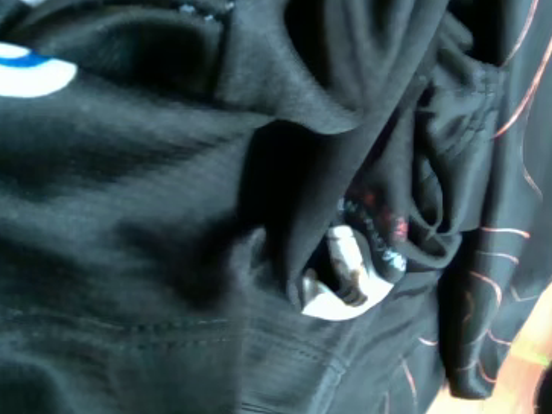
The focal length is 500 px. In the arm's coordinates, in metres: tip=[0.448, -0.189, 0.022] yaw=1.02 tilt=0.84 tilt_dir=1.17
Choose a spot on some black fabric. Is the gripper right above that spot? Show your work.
Black fabric: pixel (76, 244)
Where the gripper would land: (248, 338)
Gap right in the picture ≈ -0.031 m
Gap up in the picture ≈ 0.031 m
Picture right, in the arm's axes = (cos(yaw), sin(yaw)) = (cos(1.02), sin(1.02)) = (0.523, 0.852)
Picture up, in the arm's axes = (-sin(yaw), cos(yaw)) = (-0.852, 0.523)
Move = gap right * picture right + gap up * picture up = -0.031 * (0.523, 0.852) + 0.031 * (-0.852, 0.523) = (-0.043, -0.010) m
Target = tip + move = (0.448, -0.189) + (-0.043, -0.010) = (0.405, -0.199) m
Length of the move = sqrt((-0.043)^2 + (-0.010)^2) = 0.044 m
Lined up (within 0.02 m)? 0.044 >= 0.02, so no
